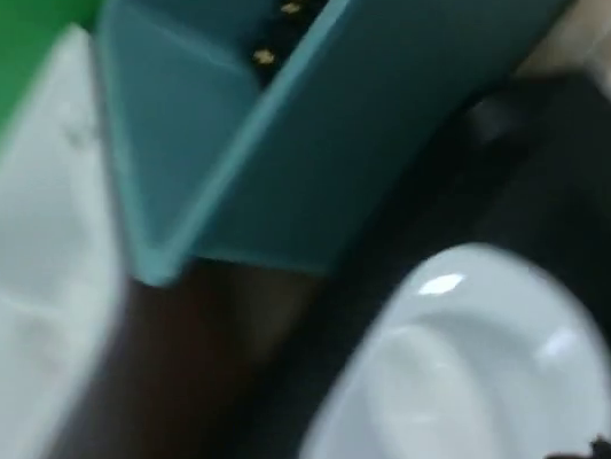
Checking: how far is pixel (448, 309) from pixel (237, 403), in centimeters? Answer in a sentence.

Between pixel (448, 309) and pixel (237, 403), the distance is 17.4 centimeters.

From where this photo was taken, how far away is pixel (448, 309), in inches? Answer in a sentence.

In camera coordinates, pixel (448, 309) has a depth of 13.9 inches.

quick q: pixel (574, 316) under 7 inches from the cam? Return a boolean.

false

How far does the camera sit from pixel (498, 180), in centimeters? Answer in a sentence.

The camera sees pixel (498, 180) at a depth of 40.3 centimeters.

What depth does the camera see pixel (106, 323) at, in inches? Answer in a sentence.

From the viewpoint of this photo, pixel (106, 323) is 17.2 inches away.

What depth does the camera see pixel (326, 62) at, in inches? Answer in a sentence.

From the lens, pixel (326, 62) is about 14.5 inches away.

